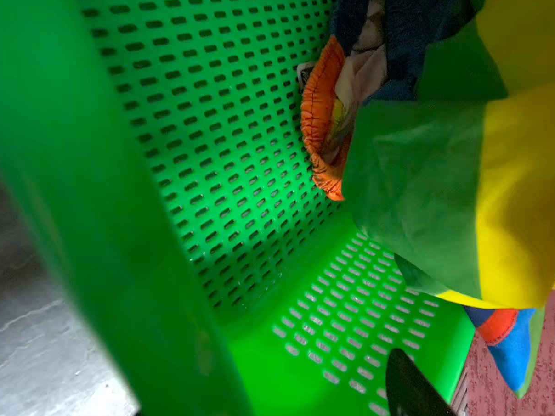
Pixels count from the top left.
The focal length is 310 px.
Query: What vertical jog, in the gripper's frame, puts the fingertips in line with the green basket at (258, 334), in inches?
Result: Down by 2.1 in
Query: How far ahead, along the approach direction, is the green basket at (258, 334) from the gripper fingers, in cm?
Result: 5.7 cm
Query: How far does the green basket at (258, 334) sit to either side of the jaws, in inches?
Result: Left by 0.7 in
